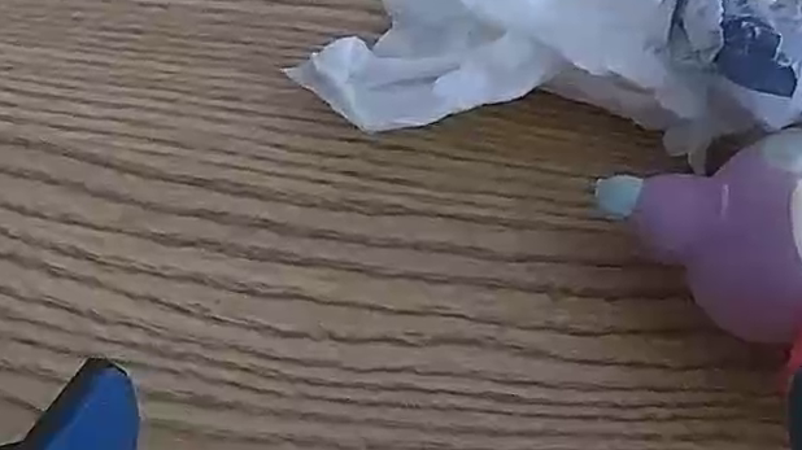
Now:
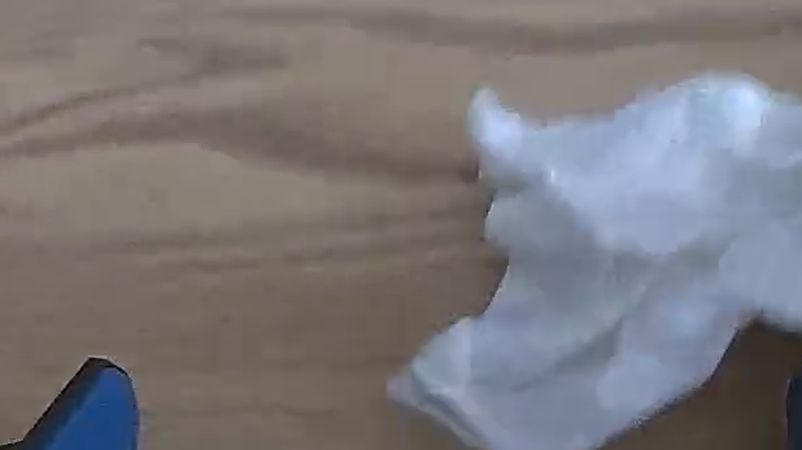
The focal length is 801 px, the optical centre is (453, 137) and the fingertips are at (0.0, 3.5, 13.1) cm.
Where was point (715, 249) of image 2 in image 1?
[543, 30]
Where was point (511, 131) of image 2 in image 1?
out of view
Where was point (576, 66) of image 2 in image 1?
out of view
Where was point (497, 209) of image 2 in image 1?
out of view
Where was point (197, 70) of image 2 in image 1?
out of view
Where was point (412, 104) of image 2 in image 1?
out of view
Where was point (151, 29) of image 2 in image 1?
out of view
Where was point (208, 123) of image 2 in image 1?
out of view
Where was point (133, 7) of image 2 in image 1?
out of view
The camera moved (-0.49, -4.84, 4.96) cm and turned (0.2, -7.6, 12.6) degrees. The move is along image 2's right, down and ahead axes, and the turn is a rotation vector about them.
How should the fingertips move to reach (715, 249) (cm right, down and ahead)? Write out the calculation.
Match in image 1: (543, 30)
Lens distortion: small
Without the rotation = (543, 30) rotated by (-0.2, 7.6, -12.6) degrees = (626, 1)
Parallax in y = 1 - 249 = -248 px
Pixels from centre = 1 - 137 = -136 px
Depth = (focal length × move down - pixels from centre × move ahead) / parallax = (801 × (-4.84) - (-136) × 4.96) / (-248) = (-3876.84 - (-674.56)) / (-248) = -3202.28 / (-248) = 12.9 cm
Right of the camera ≈ 4.4 cm
Down from the camera ≈ 1.9 cm
From the fingertips = (right, down, depth) - fingertips = (4.4, 1.9, 12.9) - (0.0, 3.5, 13.1) = (4.4, -1.6, -0.2) cm
Between the fingers? maybe
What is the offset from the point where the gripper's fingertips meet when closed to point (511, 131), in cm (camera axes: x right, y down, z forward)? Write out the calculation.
Match in image 1: out of view, so can't triangulate
Estimated depth ≈ 14.2 cm
Right of the camera = (x - centre x) × depth / focal length = (511 - 453) × 14.2 / 801 = 1.0 cm
Down from the camera = (y - centre y) × depth / focal length = (131 - 137) × 14.2 / 801 = -0.1 cm
From the fingertips = (right, down, depth) - fingertips = (1.0, -0.1, 14.2) - (0.0, 3.5, 13.1) = (1.0, -3.6, 1.1) cm
Between the fingers? no
